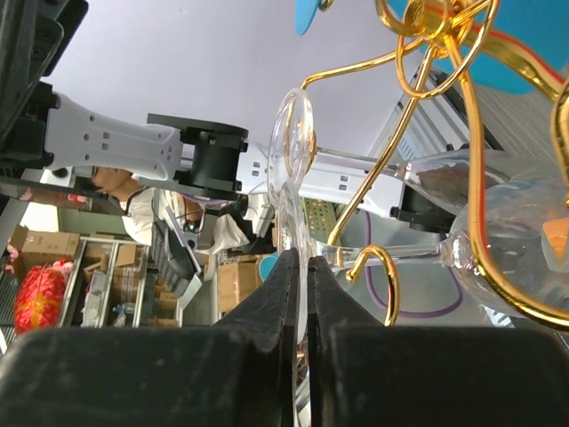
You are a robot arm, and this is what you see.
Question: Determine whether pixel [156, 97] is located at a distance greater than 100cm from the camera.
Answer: No.

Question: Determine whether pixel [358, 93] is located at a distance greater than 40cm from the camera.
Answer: Yes.

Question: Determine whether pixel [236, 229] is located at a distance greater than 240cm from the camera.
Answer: No.

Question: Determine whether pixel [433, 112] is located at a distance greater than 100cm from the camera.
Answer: No.

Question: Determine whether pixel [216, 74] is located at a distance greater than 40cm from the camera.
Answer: Yes.

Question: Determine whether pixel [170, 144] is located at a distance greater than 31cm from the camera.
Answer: Yes.

